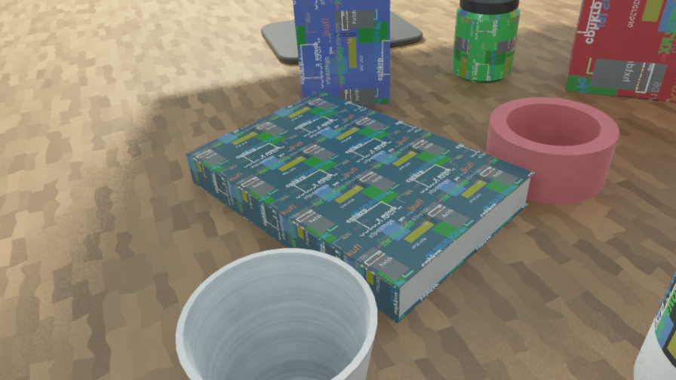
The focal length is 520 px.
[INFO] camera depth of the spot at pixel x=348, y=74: 22.6 inches
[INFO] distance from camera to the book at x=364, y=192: 15.7 inches
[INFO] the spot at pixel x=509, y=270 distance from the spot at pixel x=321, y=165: 6.7 inches
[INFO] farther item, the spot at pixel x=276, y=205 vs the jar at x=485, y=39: the jar at x=485, y=39
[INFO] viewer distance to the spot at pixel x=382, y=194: 15.6 inches
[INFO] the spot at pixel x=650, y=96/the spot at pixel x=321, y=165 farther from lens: the spot at pixel x=650, y=96
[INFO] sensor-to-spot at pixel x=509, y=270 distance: 14.5 inches
